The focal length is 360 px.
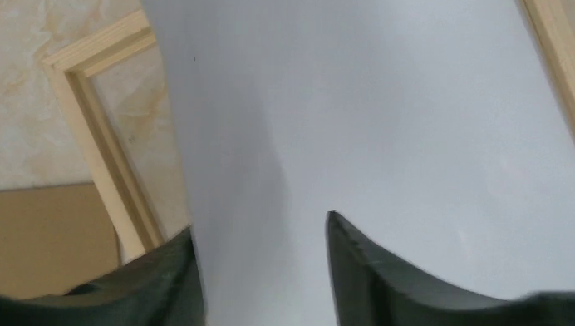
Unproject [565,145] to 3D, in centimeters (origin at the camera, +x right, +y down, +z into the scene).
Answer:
(19.5, -1.2, 25.3)

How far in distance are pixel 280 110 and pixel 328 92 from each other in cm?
3.6

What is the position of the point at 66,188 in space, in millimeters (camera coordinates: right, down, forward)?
(-175, 20, 279)

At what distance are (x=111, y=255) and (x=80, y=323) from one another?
26.7 centimetres

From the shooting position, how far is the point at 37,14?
10.75 inches

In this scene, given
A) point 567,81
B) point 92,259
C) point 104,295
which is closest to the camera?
point 104,295

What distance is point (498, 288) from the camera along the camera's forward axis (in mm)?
259

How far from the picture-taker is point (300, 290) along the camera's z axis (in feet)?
0.862

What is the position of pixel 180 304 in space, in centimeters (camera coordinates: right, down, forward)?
(-2.6, 3.5, 8.7)

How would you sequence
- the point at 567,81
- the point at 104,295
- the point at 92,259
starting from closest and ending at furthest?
1. the point at 104,295
2. the point at 567,81
3. the point at 92,259

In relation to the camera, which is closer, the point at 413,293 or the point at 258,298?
the point at 413,293

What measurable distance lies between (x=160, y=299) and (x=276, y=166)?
0.604 ft

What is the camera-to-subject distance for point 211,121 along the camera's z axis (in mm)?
257

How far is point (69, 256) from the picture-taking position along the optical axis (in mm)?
283

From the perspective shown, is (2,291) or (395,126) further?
(2,291)

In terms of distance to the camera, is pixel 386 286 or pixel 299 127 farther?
pixel 299 127

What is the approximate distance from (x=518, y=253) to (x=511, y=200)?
3.9 centimetres

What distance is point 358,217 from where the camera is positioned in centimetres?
25.6

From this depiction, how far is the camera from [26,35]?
275 mm

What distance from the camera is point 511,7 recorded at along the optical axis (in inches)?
9.70

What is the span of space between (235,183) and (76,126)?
123 mm

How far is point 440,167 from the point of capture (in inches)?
10.06

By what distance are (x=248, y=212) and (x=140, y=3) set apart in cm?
17.5
